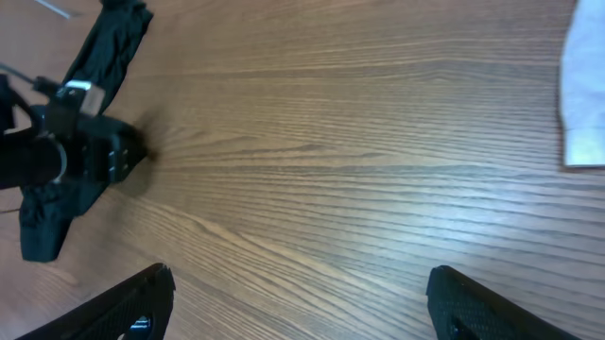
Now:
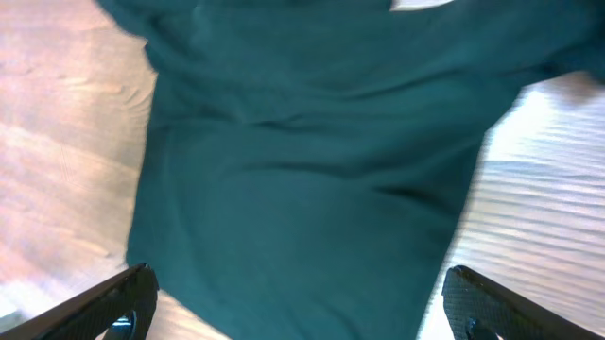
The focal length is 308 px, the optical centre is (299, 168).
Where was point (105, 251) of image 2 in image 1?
[76, 280]
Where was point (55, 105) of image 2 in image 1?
hidden
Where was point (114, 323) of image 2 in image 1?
on the gripper
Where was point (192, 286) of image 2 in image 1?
hidden
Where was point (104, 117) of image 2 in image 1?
hidden
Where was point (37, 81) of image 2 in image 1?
hidden
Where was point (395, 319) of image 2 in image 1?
out of view
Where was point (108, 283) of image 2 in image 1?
on the gripper
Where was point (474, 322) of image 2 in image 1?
on the gripper
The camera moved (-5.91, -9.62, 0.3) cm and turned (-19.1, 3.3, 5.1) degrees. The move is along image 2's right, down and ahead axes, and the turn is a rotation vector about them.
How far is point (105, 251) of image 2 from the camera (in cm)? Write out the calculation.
Same point in image 1: (76, 280)
Lens distortion: small
With the camera's turn undone = (76, 280) rotated by (19.1, -3.3, -5.1) degrees = (72, 194)
Shift in y = 194 - 251 = -57 px
Pixels from centre = 194 - 168 = 26 px
Depth = (focal length * move down - pixels from centre * move ahead) / shift = (308 * (-9.62) - 26 * 0.3) / (-57) = (-2962.96 - 7.8) / (-57) = -2970.76 / (-57) = 52.1 cm
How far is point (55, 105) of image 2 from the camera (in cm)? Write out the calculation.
Same point in image 1: hidden, so can't triangulate
Depth by eye ≈ 54.5 cm
